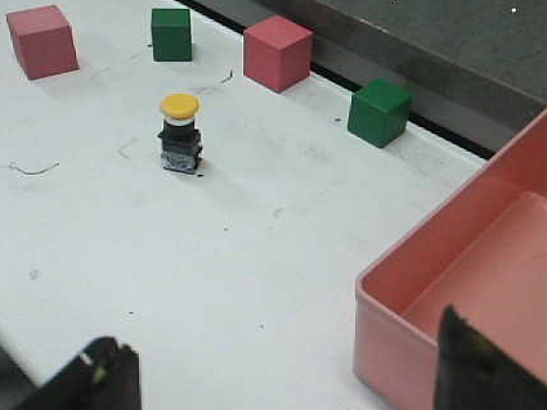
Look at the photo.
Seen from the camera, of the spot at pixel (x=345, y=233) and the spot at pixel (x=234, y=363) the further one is the spot at pixel (x=345, y=233).
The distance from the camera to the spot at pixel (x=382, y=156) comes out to 0.688 metres.
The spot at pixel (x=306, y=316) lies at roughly 0.527 metres from the camera.
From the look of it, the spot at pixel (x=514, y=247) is 0.590 metres from the camera.
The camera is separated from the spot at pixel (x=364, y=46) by 0.726 metres.
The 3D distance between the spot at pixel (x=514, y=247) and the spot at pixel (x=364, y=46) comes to 0.285 metres.
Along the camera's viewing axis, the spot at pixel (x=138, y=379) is 0.115 metres out.
